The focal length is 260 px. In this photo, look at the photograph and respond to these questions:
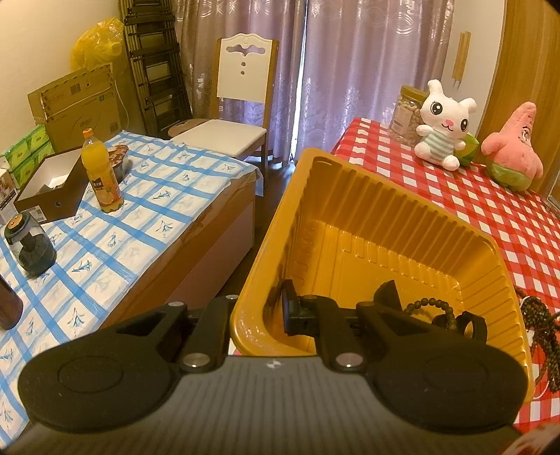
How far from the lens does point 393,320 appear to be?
0.246 ft

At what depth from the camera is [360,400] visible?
0.145ft

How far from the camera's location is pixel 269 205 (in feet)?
4.951

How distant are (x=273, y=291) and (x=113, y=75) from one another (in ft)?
5.753

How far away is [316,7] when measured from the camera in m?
1.095

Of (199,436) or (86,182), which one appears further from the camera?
(86,182)

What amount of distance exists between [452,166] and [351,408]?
1.902ft

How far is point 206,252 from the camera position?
2.747ft

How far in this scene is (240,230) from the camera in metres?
1.043

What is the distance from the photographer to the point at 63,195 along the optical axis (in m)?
0.642

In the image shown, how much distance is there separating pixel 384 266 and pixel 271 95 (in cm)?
127.4

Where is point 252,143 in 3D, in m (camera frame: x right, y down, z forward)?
(-0.108, -0.389, 1.266)

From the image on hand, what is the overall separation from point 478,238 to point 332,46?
142.9 cm

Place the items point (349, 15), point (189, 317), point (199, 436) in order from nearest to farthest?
point (199, 436) → point (189, 317) → point (349, 15)

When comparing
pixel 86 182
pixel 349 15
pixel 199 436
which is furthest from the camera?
pixel 349 15

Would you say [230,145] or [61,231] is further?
[230,145]

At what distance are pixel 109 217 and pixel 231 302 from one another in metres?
0.769

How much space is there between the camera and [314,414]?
42mm

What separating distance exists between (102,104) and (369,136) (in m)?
1.196

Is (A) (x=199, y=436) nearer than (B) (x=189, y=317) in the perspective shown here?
Yes

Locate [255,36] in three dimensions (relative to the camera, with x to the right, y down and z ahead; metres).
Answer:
(-0.095, -0.974, 1.128)

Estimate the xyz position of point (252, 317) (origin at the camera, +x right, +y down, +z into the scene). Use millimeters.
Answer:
(-8, 38, 98)

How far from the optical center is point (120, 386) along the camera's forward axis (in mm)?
44
